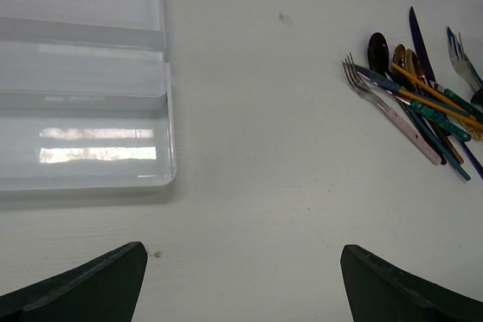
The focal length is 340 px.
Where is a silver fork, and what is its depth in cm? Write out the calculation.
Pixel: (357, 82)
Edge pixels: (343, 61), (429, 160)
Span in the image = sqrt((429 - 343)^2 + (160 - 61)^2) = 131 px
True span: about 19.2 cm
Depth = focal length * true span / span in the image = 340 * 19.2 / 131 = 49.8 cm
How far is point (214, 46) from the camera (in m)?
0.41
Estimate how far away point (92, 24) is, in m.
0.36
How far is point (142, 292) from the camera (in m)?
0.36
